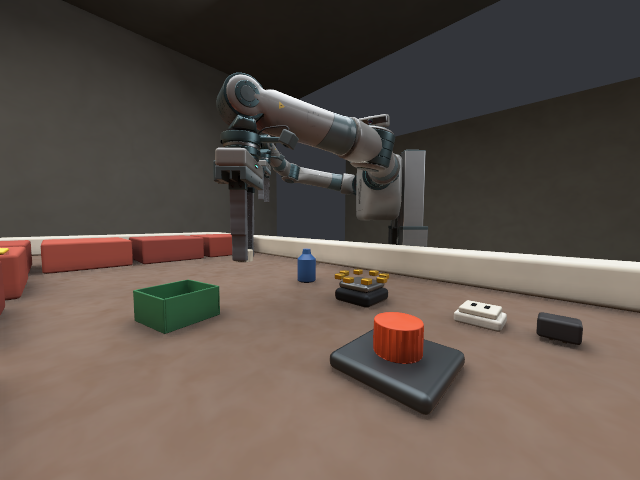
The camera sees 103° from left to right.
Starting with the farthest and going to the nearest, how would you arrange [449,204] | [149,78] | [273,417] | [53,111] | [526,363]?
[449,204] > [149,78] > [53,111] > [526,363] > [273,417]

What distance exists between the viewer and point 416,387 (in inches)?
9.35

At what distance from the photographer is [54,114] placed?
111.47 inches

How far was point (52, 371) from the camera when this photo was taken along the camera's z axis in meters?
0.294

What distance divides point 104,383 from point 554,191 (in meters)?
6.345

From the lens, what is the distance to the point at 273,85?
4.576 m

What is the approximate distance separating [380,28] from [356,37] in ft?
1.060

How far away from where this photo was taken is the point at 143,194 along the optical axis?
347.1 centimetres

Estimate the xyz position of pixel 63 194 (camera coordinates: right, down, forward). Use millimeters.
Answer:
(-2945, -522, 2915)

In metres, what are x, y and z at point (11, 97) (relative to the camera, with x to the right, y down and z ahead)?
(-3.168, -1.463, 2.607)

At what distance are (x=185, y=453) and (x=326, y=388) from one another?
13.2 centimetres

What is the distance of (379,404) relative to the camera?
24.3 centimetres

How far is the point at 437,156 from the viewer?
597.8 cm

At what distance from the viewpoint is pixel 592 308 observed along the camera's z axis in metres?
0.519

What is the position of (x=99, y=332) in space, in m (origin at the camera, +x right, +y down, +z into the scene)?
(-0.345, 0.145, 0.397)

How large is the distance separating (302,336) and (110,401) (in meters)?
0.226

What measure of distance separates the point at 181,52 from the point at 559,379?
5.013 metres

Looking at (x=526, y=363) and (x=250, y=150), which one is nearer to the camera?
(x=526, y=363)

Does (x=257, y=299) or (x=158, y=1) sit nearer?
(x=257, y=299)

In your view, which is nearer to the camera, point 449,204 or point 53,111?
point 53,111

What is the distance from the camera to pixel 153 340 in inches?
14.62

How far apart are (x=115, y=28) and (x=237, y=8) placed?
1.621 meters

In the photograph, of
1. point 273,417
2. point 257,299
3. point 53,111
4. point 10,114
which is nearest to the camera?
point 273,417
